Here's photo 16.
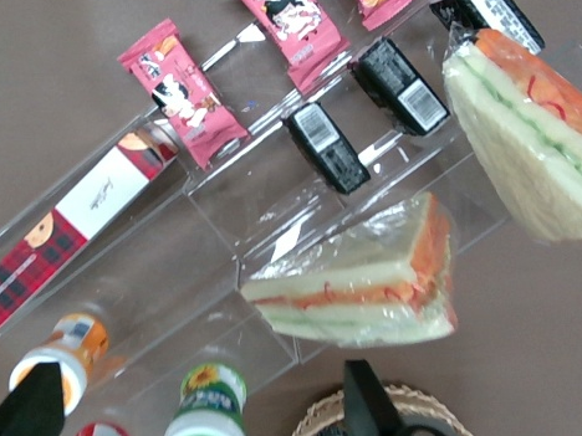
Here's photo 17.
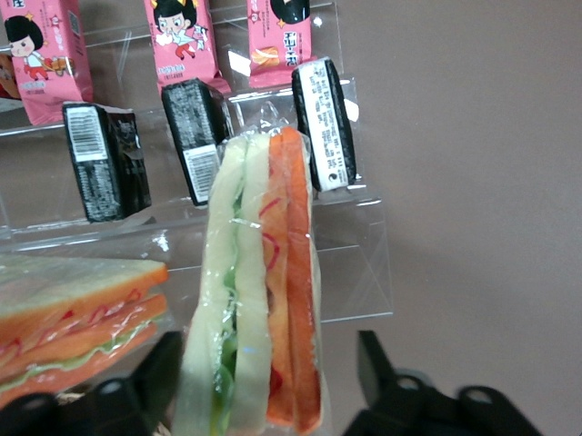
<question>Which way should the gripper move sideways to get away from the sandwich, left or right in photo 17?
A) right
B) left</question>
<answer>A</answer>
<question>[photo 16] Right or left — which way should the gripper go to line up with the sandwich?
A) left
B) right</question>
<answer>B</answer>
